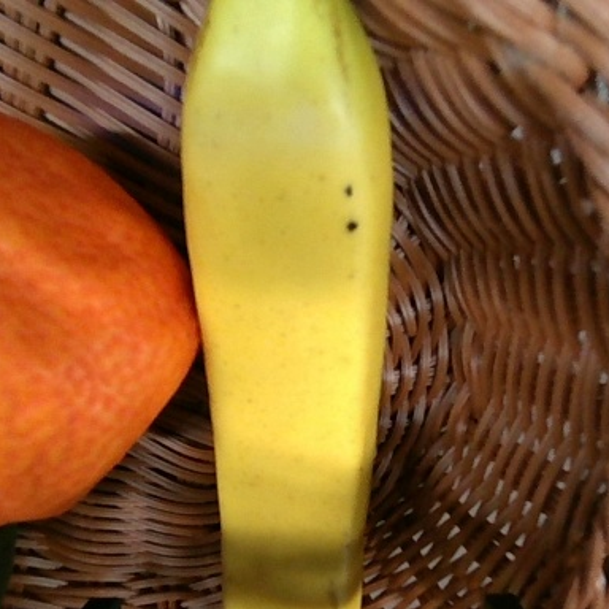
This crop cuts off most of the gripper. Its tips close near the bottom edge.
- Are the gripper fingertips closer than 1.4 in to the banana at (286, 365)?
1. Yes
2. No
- 2. No
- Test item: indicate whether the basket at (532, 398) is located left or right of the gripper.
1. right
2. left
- 1. right
